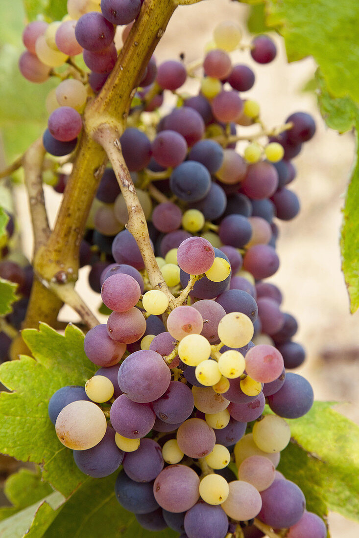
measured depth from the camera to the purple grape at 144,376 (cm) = 18
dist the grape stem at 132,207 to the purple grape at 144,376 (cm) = 5
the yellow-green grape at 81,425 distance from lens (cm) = 19
